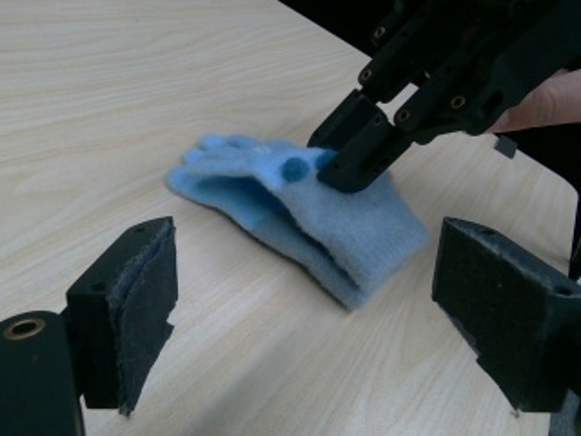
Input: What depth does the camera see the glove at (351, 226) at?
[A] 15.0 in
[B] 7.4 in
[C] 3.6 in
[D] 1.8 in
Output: B
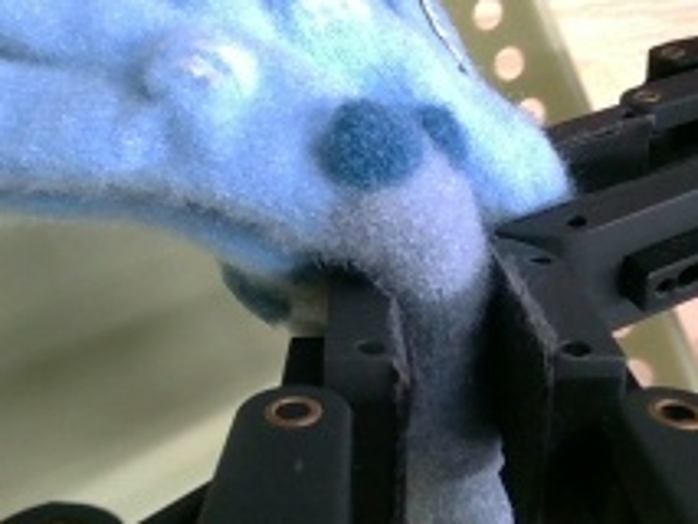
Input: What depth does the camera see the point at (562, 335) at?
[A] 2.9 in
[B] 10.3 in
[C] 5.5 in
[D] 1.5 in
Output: A
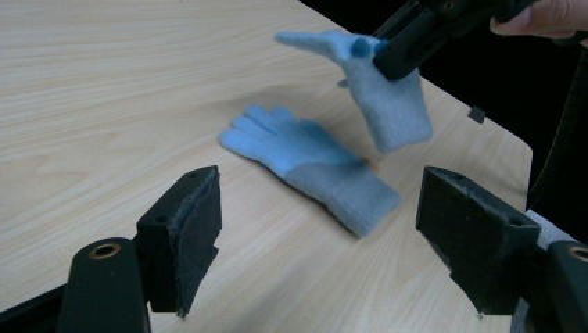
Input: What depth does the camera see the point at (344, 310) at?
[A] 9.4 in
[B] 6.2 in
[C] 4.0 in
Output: B
